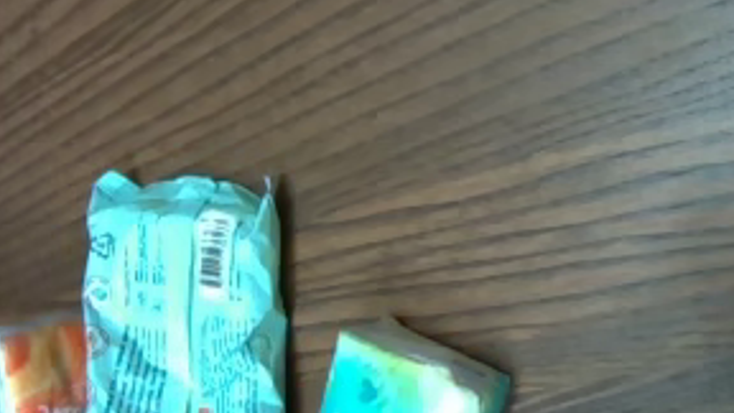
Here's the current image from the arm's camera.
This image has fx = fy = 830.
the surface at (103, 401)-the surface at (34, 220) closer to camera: the surface at (103, 401)
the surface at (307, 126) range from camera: 29.7 centimeters
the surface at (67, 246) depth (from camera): 36.3 centimeters
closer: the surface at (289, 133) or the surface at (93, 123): the surface at (289, 133)
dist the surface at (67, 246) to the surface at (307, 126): 12.7 centimeters
